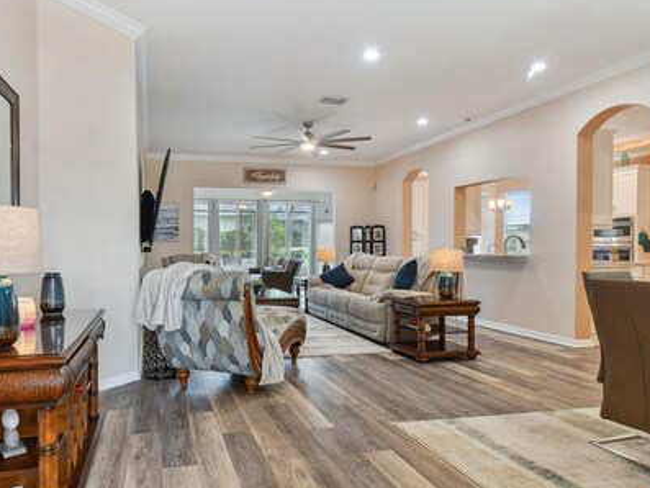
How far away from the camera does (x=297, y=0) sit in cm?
355

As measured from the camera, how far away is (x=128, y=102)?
3719mm

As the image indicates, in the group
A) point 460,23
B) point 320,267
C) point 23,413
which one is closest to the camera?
point 23,413

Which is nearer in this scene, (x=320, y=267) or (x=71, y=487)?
(x=71, y=487)

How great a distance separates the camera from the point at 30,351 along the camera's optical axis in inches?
63.5

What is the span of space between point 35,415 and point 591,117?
5826 millimetres

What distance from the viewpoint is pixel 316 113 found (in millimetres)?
6641

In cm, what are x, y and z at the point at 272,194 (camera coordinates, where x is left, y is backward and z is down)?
(120, -1050, -109)

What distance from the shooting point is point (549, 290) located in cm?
612

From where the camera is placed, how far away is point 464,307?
519 cm

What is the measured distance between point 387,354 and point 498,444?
7.50 feet

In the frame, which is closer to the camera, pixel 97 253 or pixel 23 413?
pixel 23 413

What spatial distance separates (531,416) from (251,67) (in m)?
3.84

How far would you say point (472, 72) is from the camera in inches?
209

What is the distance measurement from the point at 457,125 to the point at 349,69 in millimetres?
2974

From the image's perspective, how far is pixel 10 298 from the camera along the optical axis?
163 centimetres

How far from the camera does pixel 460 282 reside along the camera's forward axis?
24.3 ft

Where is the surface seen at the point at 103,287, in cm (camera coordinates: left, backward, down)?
(173, -352, 34)

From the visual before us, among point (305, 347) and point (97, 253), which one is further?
point (305, 347)

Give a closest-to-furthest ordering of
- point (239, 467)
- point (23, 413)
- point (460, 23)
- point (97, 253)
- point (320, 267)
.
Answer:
point (23, 413)
point (239, 467)
point (97, 253)
point (460, 23)
point (320, 267)

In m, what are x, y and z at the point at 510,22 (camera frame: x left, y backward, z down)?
(-1.44, -4.17, -1.78)

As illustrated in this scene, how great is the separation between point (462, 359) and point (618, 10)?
3238 millimetres

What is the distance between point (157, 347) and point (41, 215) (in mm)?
1441
